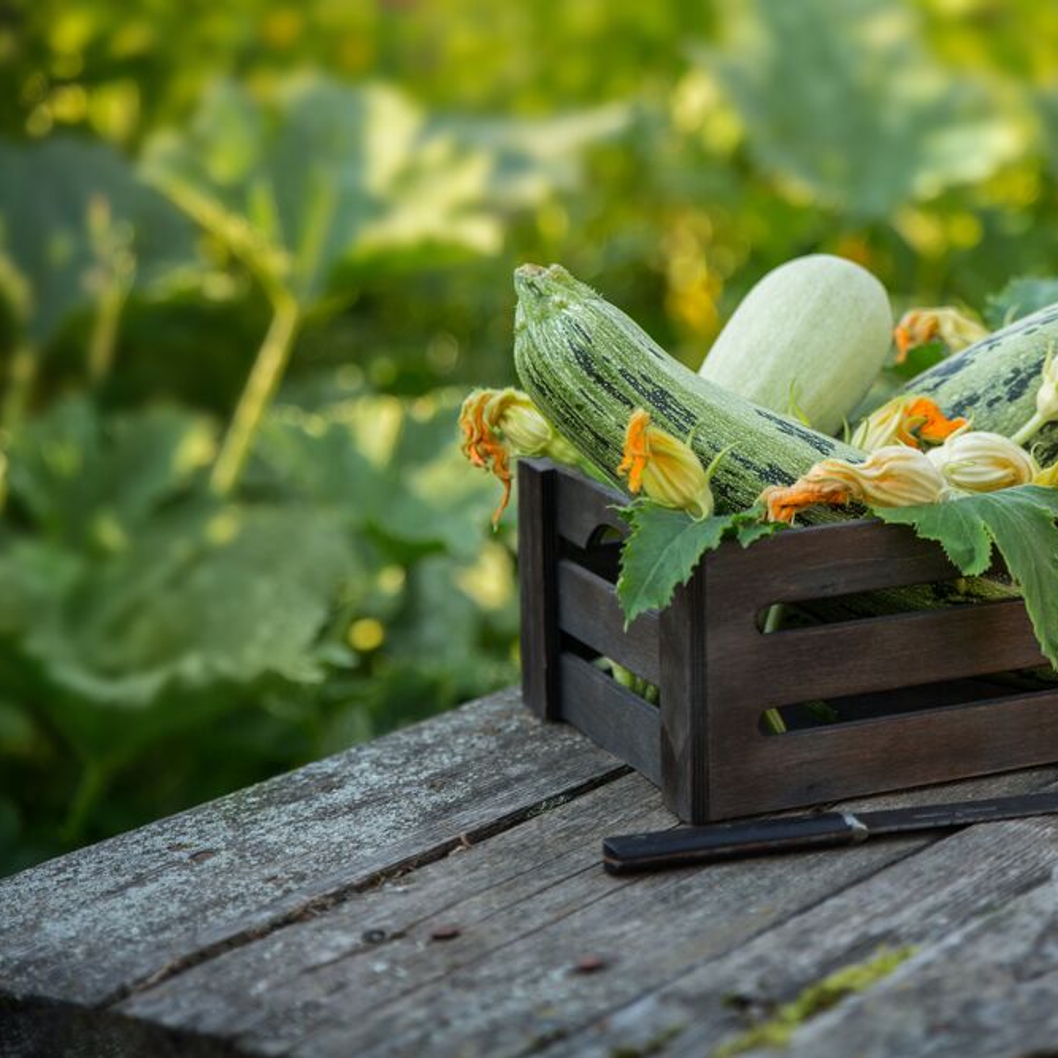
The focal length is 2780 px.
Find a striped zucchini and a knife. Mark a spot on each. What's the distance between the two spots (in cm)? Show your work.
Striped zucchini: pixel (682, 403), depth ~ 114.6 cm
Knife: pixel (870, 827), depth ~ 111.9 cm
Gap in the image plane ~ 18.8 cm
Depth gap = 114.6 - 111.9 = 2.7 cm
Total distance = sqrt(gap in the image plane**2 + depth gap**2) = sqrt(18.8**2 + 2.7**2) = 19.0 cm
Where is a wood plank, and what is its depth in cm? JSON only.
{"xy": [923, 562], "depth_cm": 113.8}
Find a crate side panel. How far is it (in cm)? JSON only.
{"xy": [1004, 733], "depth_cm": 118.6}
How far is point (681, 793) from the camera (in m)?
1.14
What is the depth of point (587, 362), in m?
1.14
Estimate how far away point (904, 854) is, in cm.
111.2
